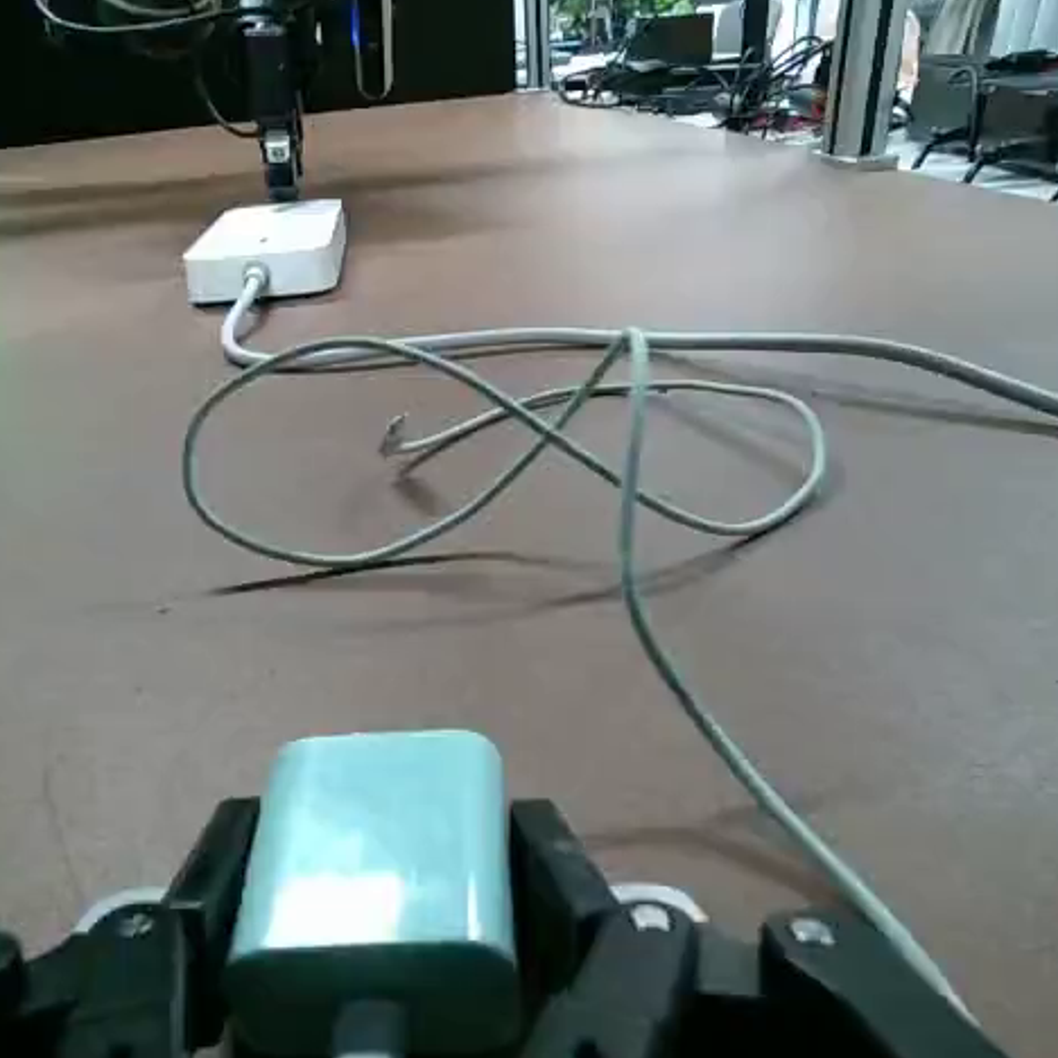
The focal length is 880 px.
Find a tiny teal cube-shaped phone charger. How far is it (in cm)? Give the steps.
Pixel: (378, 880)
Edge pixels: (371, 733), (371, 1002)
Size in the image = 1002 − 733 = 269 px
Real size ≈ 4.2 cm
Depth = focal length × real size ÷ size in the image = 880 × 4.2 ÷ 269 = 13.7 cm
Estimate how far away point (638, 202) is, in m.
0.685
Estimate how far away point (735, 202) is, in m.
0.654
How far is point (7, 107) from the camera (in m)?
1.589
